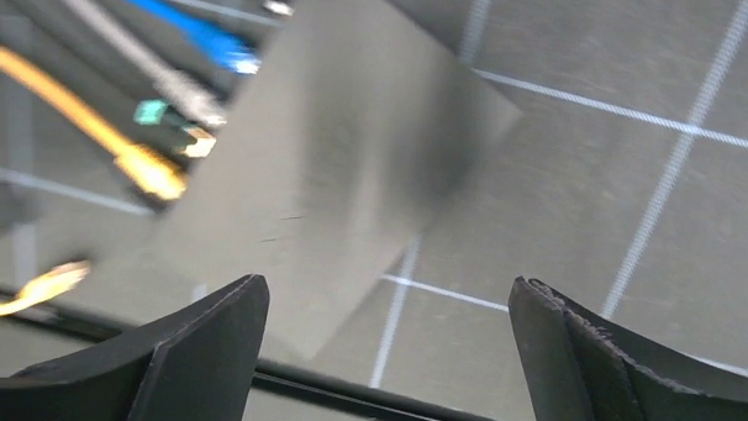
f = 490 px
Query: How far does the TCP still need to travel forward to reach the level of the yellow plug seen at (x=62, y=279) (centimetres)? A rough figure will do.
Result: Something like 7 cm.
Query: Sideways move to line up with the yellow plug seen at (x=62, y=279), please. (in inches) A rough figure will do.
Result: That's 7 in to the left.
